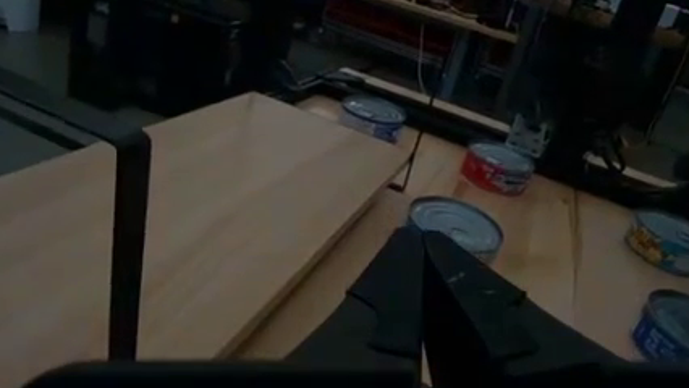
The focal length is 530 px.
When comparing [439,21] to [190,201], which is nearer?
[190,201]

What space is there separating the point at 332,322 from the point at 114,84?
2810 mm

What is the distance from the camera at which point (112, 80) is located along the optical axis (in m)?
2.578

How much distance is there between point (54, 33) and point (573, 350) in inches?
153.31

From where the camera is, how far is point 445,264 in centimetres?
8.7

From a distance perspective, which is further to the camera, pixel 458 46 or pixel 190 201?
pixel 458 46

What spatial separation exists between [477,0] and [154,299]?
2.934 meters

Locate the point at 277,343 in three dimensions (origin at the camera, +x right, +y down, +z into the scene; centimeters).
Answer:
(-4.1, 9.2, 33.0)

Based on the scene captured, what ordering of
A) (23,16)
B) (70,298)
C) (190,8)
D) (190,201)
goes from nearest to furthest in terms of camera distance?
(70,298), (190,201), (190,8), (23,16)

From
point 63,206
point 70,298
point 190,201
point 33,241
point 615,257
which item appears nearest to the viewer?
point 70,298

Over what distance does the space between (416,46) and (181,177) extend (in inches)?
127.32

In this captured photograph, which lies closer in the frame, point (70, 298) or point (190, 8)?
point (70, 298)

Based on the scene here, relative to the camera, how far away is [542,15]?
2516 millimetres

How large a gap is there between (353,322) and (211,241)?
0.919 ft

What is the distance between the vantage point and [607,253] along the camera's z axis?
0.538 m

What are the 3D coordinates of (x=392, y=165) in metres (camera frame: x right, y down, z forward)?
(0.047, -0.028, 0.503)

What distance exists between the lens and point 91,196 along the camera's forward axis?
0.347 metres

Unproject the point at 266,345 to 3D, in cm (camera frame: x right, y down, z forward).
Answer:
(-4.7, 9.2, 32.7)

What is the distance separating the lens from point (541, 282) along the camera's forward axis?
459mm

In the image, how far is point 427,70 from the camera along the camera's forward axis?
11.167 ft

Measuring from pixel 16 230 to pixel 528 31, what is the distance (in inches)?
105.67

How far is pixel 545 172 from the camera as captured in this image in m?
0.698

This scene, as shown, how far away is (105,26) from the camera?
2460mm
